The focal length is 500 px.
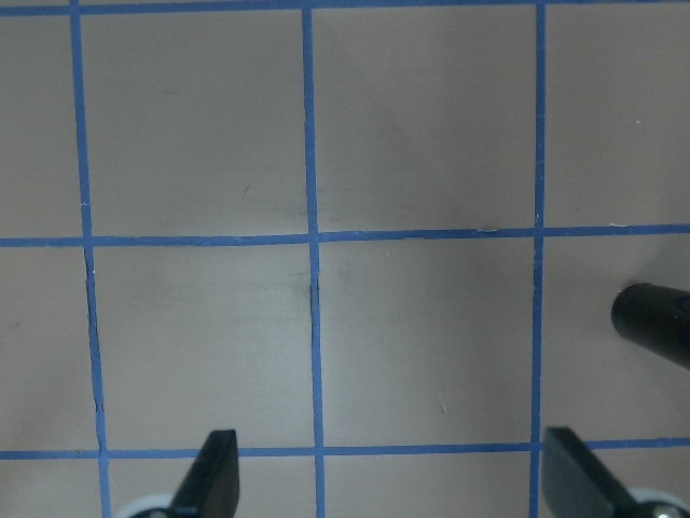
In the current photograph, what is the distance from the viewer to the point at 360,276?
53.4cm

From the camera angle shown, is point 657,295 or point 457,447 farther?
point 457,447

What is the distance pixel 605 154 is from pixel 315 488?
1.568 ft

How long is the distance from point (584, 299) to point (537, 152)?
16.6 centimetres

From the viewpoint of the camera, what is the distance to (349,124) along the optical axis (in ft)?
1.703

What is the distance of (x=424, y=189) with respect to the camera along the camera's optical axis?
1.725ft

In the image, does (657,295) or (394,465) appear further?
(394,465)

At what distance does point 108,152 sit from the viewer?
52.2 cm

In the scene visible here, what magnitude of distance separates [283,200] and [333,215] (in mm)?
56

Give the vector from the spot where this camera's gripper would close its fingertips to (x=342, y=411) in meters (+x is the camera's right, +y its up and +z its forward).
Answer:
(-0.020, -0.110, 0.388)

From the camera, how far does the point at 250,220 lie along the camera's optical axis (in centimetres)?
52.8

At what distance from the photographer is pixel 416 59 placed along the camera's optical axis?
0.513 meters

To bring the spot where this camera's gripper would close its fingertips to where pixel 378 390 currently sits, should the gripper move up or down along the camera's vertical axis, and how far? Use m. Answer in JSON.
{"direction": "down", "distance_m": 0.086}

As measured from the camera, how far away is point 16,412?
21.57 inches

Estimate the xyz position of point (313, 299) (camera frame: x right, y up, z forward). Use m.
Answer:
(-0.039, -0.044, 0.536)

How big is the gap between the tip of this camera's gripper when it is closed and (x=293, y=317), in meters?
0.385

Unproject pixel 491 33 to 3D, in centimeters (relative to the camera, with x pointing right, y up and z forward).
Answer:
(14.5, 23.0, 51.1)

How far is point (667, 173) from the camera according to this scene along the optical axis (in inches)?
20.65

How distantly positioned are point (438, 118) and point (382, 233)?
5.24 inches

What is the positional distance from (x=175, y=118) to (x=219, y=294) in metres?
0.189

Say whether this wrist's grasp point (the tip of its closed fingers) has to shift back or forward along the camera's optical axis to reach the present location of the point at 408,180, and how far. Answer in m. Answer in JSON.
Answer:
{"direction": "forward", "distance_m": 0.364}

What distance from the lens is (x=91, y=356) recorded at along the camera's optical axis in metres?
0.542

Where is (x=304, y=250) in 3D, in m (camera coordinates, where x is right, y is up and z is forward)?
(-0.048, 0.008, 0.532)

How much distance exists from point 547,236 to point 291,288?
0.278m

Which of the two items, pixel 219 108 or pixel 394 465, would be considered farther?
pixel 394 465
